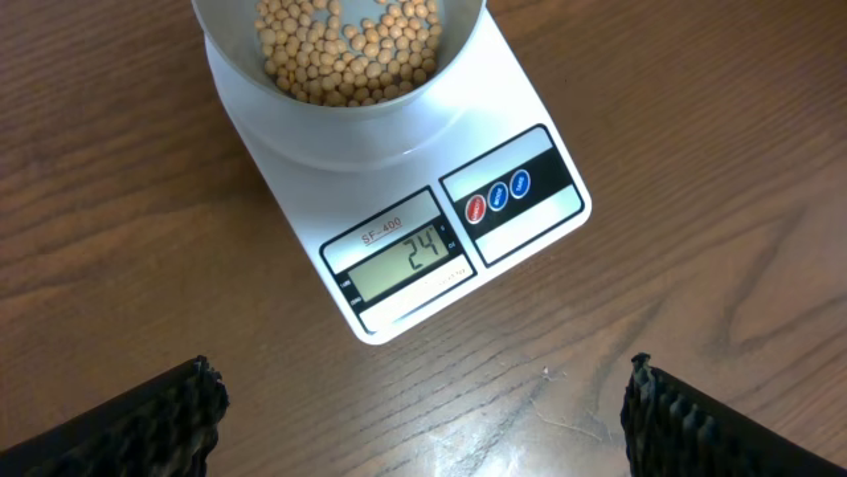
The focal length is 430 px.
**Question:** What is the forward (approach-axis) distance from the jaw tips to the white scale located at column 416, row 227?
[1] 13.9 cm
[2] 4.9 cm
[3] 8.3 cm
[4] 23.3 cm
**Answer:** 1

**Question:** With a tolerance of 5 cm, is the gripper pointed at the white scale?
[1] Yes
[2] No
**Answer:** 1

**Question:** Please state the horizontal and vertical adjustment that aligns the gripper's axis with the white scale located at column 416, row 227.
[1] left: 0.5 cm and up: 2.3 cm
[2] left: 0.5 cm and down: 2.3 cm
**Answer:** 2

